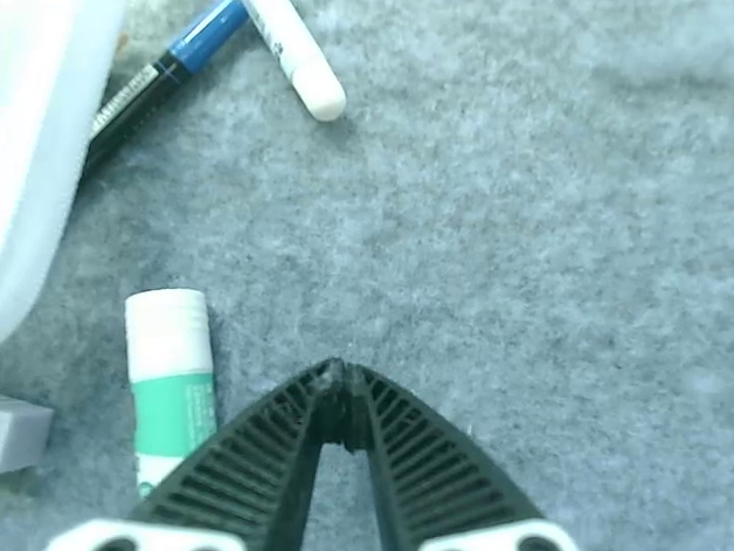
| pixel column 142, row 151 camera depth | 16 cm. |
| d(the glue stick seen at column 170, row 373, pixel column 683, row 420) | 13 cm. |
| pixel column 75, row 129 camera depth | 13 cm. |
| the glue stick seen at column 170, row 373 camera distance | 13 cm. |
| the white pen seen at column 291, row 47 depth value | 15 cm. |
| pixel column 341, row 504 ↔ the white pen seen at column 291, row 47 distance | 12 cm. |
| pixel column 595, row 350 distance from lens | 13 cm. |
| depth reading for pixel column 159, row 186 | 16 cm. |
